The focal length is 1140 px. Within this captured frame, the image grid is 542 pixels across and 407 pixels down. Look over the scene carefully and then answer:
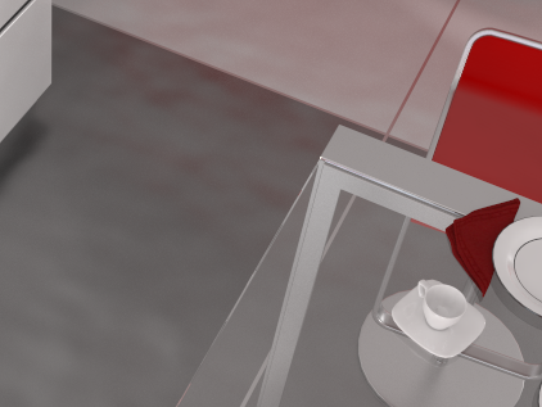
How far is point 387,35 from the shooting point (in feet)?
12.3

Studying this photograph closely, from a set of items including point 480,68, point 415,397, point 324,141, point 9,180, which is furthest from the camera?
point 324,141

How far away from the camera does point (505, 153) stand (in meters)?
2.38

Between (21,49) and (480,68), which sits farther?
(21,49)

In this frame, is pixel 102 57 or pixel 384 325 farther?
pixel 102 57

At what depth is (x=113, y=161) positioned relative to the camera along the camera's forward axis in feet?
10.5

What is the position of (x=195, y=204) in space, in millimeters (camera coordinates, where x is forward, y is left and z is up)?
(3149, 209, -3)

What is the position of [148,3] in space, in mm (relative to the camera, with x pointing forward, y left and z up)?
(3691, 401, 655)

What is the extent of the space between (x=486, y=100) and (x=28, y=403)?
125cm

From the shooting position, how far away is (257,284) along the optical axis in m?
1.73

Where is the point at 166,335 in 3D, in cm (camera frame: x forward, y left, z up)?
(285, 26, -33)

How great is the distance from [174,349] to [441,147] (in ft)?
2.91

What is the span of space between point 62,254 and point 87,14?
3.23 ft

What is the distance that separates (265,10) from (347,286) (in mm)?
2133

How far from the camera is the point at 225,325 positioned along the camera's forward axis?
5.50 feet

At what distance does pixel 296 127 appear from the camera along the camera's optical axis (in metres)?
3.41

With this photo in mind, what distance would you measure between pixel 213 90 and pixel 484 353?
6.23 ft

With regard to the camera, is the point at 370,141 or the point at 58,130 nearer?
the point at 370,141

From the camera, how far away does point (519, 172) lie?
2345 mm

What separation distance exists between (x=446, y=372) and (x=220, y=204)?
5.09ft

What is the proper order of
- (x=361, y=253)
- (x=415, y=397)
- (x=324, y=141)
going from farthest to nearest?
1. (x=324, y=141)
2. (x=361, y=253)
3. (x=415, y=397)

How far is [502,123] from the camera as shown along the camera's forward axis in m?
2.44

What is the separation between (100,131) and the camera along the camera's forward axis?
328 cm
